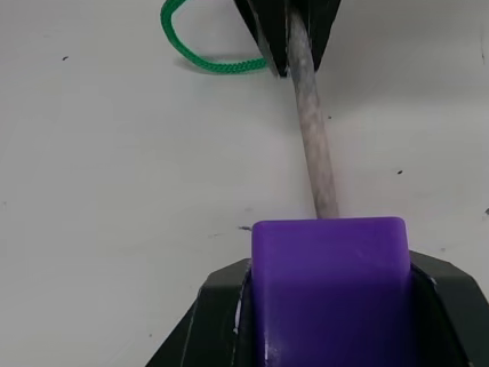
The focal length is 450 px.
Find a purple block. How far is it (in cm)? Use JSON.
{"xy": [331, 297], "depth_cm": 7.8}
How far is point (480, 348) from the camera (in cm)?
6.2
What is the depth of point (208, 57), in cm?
12.5
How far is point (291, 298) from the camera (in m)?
0.08
